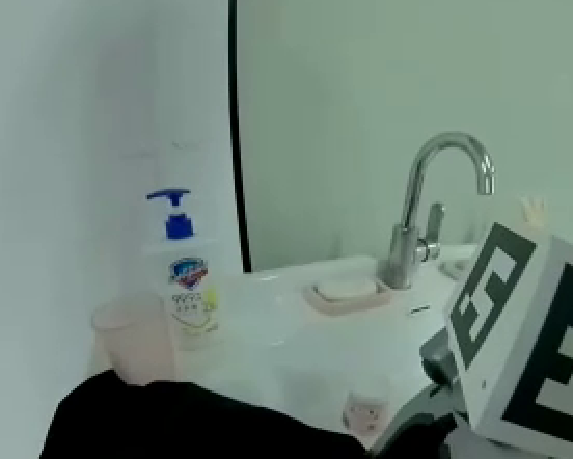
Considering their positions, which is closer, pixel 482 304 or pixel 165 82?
pixel 482 304

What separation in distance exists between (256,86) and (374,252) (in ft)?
1.39

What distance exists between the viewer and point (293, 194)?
0.65m

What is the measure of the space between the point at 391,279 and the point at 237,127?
382 mm

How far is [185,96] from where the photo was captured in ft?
1.40

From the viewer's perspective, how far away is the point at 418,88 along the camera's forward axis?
0.68 m

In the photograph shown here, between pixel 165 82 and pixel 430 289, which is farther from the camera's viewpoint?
pixel 430 289

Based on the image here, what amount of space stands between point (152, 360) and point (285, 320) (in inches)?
7.64

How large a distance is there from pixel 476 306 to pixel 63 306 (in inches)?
20.23

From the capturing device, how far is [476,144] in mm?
382

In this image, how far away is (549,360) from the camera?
64mm

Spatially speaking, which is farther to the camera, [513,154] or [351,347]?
[513,154]

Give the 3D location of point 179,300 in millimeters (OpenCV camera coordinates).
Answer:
(-132, 80, 379)

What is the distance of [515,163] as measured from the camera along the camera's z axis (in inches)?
31.82

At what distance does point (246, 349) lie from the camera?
399mm

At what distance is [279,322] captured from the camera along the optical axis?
44.0cm

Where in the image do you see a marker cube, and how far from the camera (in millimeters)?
(571, 347), 62 millimeters

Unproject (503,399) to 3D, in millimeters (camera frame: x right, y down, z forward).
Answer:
(61, 45, 66)
